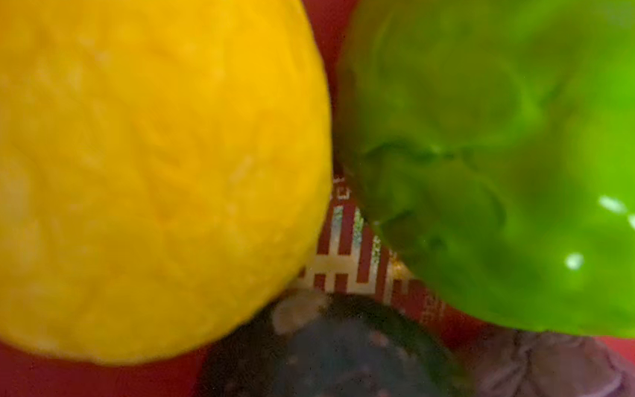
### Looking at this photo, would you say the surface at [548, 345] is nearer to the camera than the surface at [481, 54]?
Nope.

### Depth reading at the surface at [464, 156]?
6.6 cm.

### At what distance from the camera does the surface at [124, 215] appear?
4.9 cm.

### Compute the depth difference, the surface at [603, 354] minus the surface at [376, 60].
2.1 cm.

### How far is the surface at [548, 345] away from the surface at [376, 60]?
6.6 cm.

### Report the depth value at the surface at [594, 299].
6.6 cm.

